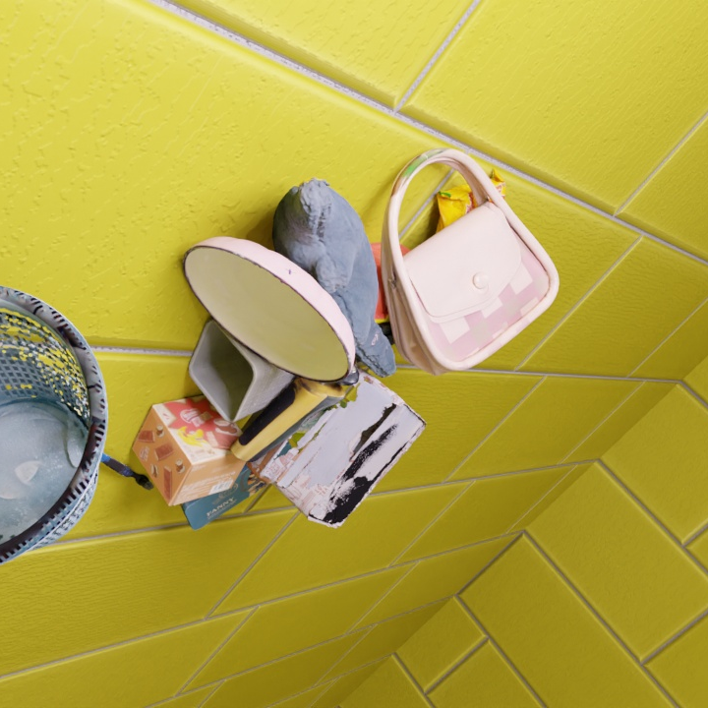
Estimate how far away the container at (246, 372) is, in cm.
101.1
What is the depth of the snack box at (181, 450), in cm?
106.2
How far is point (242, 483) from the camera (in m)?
1.187
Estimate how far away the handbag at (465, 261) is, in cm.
100.0
